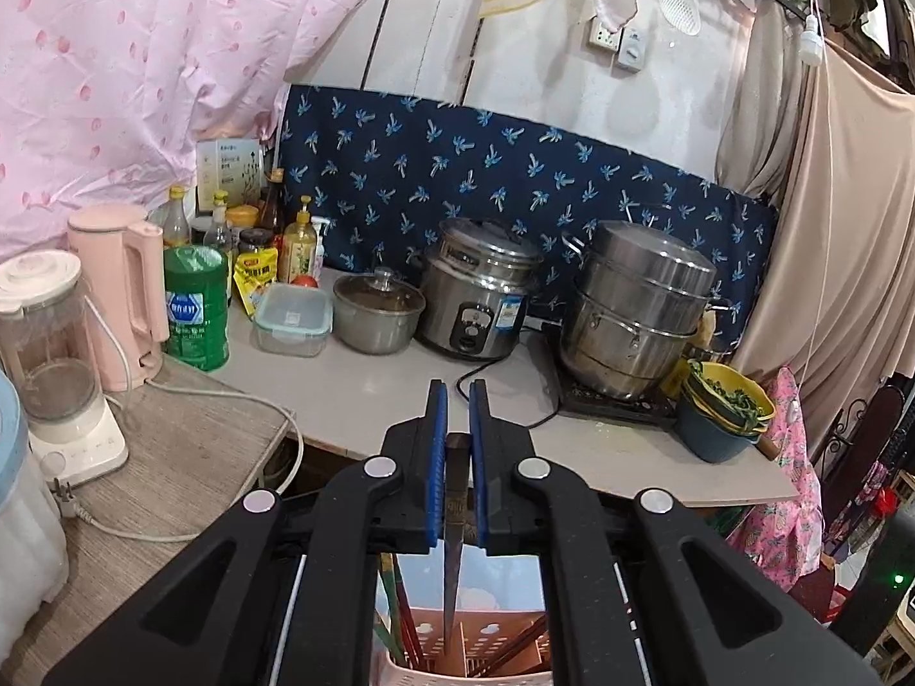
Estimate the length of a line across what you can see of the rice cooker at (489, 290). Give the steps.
True size: about 22.3 cm
Edges: (422, 278), (529, 298)
Apparent size = sqrt((529 - 422)^2 + (298 - 278)^2) = 109 px
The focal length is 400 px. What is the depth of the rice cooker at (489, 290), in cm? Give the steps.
Depth = focal length * true size / apparent size = 400 * 22.3 / 109 = 81.8 cm
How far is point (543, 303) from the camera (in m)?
1.068
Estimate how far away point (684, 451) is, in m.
0.676
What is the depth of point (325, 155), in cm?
98.0
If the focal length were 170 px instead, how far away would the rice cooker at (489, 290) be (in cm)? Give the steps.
Depth = focal length * true size / apparent size = 170 * 22.3 / 109 = 34.8 cm
